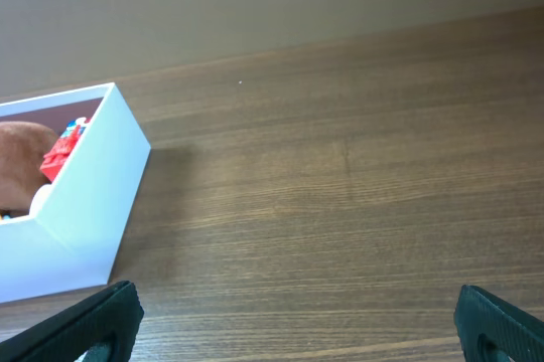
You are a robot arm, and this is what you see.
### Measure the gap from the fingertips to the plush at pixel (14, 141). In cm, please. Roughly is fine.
35

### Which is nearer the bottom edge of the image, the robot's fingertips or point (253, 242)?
the robot's fingertips

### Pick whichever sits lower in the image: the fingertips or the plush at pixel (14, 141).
the fingertips

